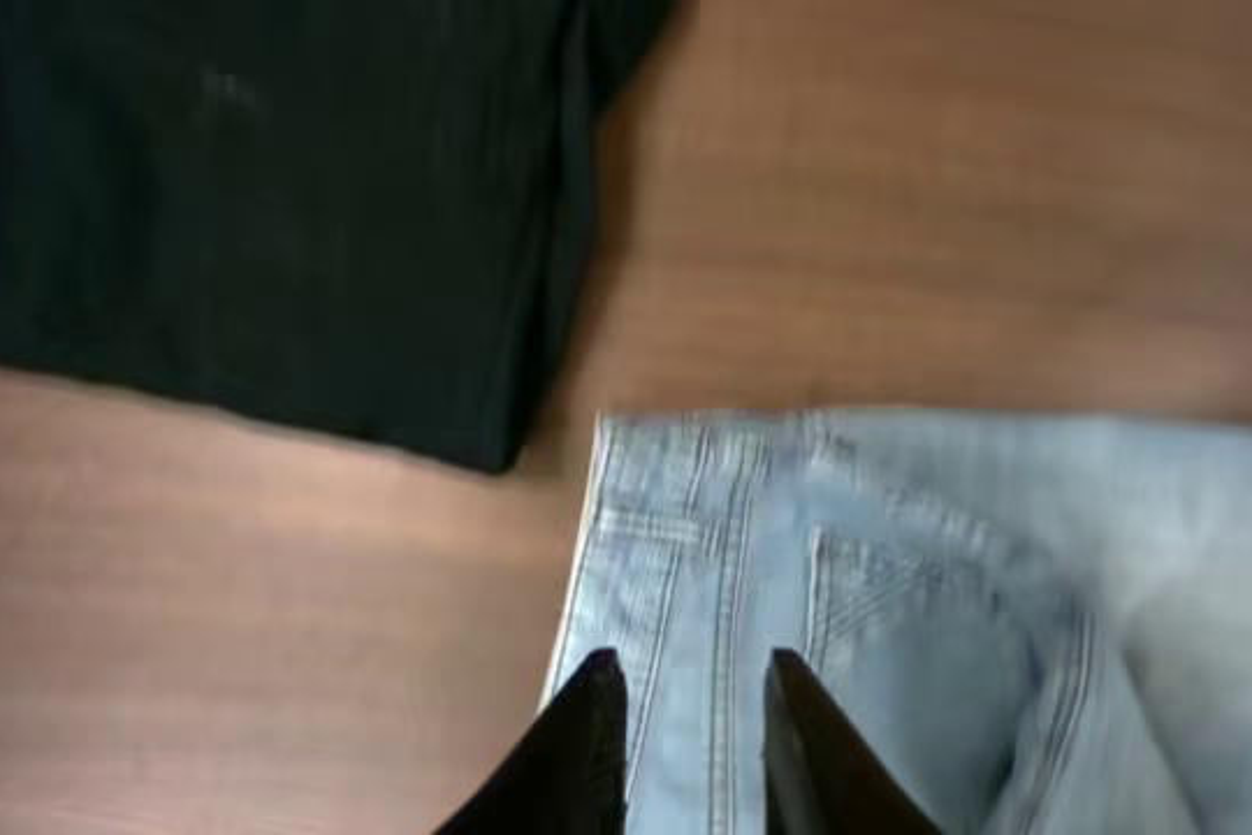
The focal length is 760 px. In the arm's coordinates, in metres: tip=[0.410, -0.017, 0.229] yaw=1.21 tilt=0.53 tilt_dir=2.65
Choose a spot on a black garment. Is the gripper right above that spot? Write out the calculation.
Black garment: pixel (279, 193)
Where the gripper would land: (656, 531)
Error right in the picture ~ -0.148 m
Error up in the picture ~ 0.131 m
Picture right, in the arm's axes = (cos(yaw), sin(yaw)) = (cos(1.21), sin(1.21)) = (0.353, 0.936)
Picture up, in the arm's axes = (-sin(yaw), cos(yaw)) = (-0.936, 0.353)
Move = error right * picture right + error up * picture up = -0.148 * (0.353, 0.936) + 0.131 * (-0.936, 0.353) = (-0.175, -0.092) m
Goal = tip + move = (0.410, -0.017) + (-0.175, -0.092) = (0.235, -0.109) m
Distance to move = sqrt((-0.175)**2 + (-0.092)**2) = 0.198 m
Lined up (within 0.02 m)? 0.198 >= 0.02, so no
